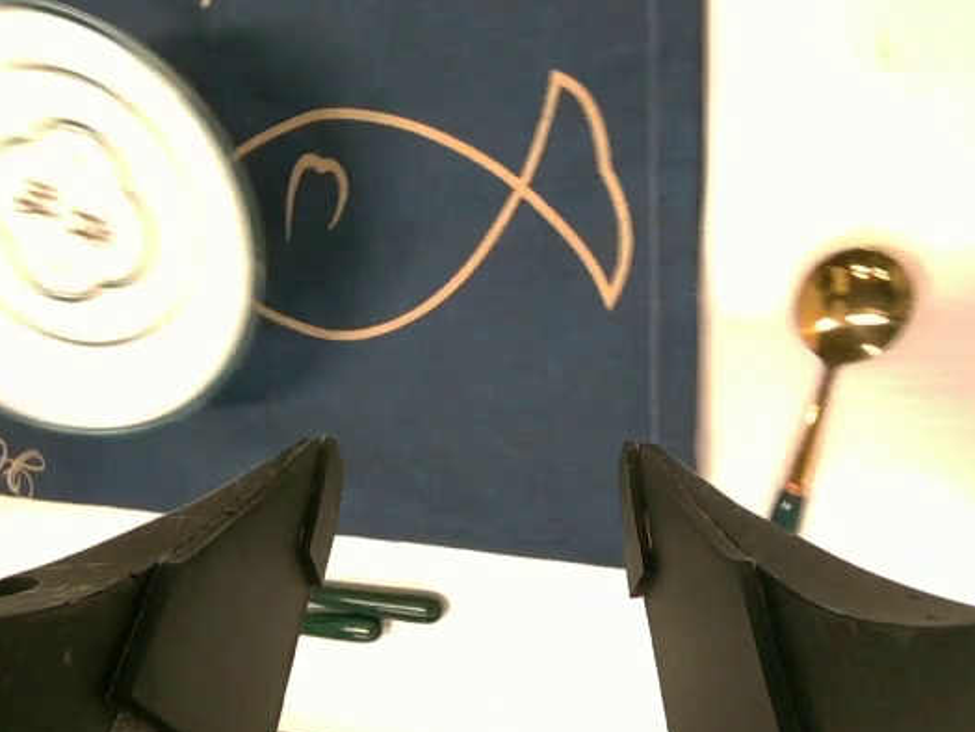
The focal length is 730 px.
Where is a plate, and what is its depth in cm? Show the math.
Position in the image: (77, 229)
Edges: (77, 12), (77, 430)
Size in the image = 430 - 12 = 418 px
Physical size ≈ 17.5 cm
Distance = focal length · physical size / size in the image = 730 · 17.5 / 418 = 30.6 cm
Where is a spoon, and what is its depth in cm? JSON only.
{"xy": [857, 294], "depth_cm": 27.3}
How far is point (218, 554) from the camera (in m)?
0.095
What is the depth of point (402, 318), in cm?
34.2
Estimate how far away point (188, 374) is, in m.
0.313
